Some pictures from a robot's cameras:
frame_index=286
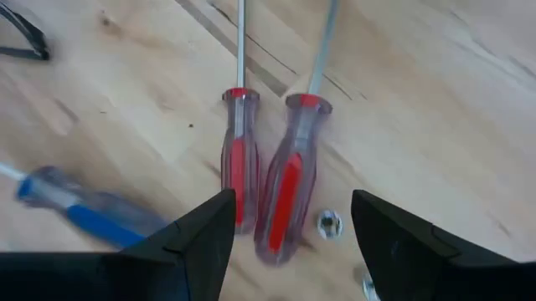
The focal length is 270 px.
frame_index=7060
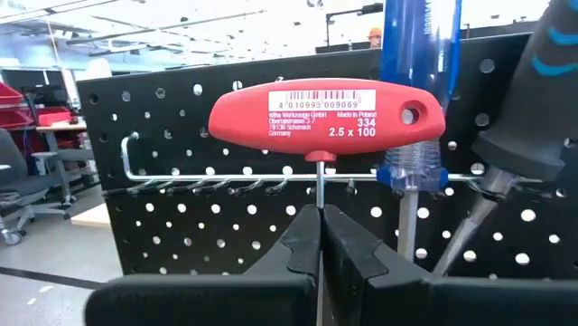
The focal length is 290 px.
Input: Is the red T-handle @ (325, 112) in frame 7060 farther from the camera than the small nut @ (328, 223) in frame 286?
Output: No
